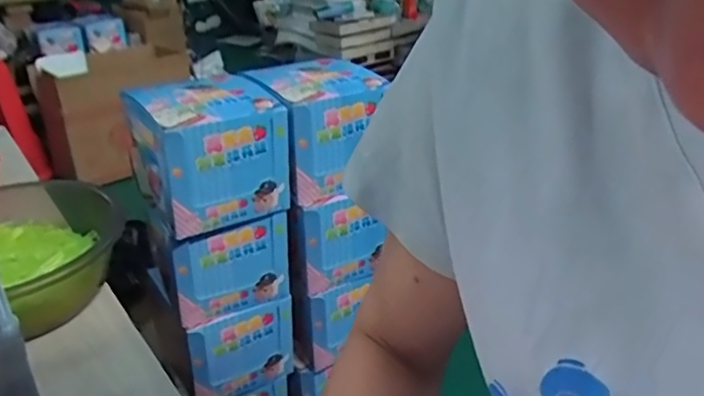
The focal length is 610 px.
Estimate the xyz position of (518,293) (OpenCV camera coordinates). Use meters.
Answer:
(0.071, 0.040, 0.260)

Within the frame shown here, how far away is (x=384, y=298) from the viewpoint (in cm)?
39.2

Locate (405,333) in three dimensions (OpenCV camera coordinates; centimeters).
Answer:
(3.4, 8.7, 39.2)

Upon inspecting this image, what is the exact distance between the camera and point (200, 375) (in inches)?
31.23

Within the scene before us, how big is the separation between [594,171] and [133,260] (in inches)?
44.02

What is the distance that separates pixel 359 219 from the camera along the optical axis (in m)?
0.825

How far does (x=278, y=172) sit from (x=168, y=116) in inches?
5.67

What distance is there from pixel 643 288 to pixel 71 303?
1.668 feet

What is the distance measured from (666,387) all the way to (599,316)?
3.4cm

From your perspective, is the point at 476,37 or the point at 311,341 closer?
the point at 476,37

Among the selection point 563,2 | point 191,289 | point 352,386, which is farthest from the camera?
point 191,289

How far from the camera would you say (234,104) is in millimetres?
726

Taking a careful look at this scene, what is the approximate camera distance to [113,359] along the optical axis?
0.543 metres

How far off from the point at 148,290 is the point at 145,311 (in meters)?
0.043

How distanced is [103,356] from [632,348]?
0.457m

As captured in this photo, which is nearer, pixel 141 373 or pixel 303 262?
pixel 141 373

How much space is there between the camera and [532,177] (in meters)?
0.251

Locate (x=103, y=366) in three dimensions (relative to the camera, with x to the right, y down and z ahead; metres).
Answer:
(-0.218, 0.147, 0.537)

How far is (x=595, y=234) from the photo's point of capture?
239 mm

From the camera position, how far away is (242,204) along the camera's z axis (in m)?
0.731

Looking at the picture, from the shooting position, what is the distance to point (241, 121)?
697 mm

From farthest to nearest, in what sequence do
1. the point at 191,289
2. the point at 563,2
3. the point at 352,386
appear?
the point at 191,289
the point at 352,386
the point at 563,2

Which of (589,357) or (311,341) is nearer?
(589,357)
